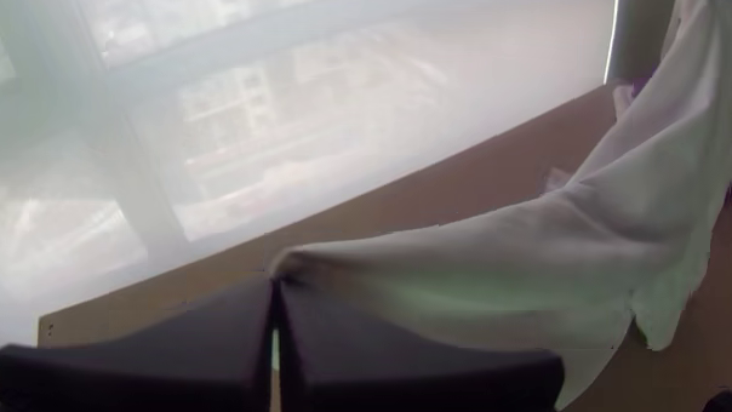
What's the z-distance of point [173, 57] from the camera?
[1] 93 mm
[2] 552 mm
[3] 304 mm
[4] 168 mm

2

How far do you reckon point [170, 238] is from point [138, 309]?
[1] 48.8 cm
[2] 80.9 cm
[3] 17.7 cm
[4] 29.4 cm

4

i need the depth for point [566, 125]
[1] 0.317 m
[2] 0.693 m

2

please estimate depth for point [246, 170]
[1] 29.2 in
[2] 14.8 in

1

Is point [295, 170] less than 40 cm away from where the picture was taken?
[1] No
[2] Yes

1

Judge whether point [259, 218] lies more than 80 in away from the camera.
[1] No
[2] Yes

1

